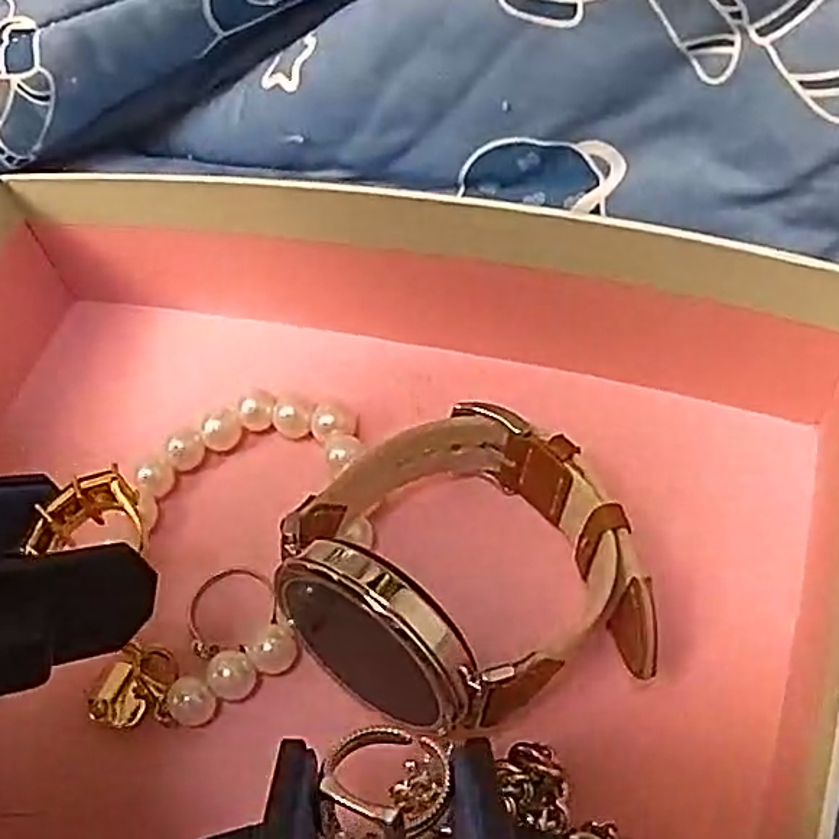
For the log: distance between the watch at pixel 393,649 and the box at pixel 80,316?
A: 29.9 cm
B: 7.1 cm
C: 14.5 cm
C
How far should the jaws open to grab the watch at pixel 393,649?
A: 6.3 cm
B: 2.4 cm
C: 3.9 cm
A
